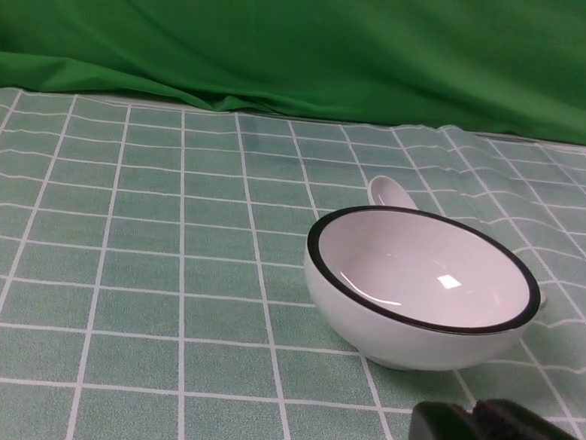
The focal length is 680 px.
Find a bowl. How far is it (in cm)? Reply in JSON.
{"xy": [424, 292], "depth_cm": 36.8}
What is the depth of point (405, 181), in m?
0.537
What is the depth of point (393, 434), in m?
0.315
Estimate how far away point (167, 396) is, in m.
0.316
